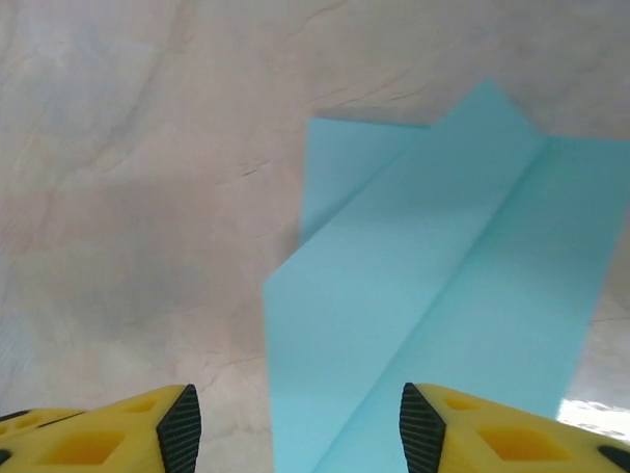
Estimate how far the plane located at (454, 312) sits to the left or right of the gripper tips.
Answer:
5.1 cm to the right
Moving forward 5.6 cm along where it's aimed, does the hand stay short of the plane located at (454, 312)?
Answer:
no
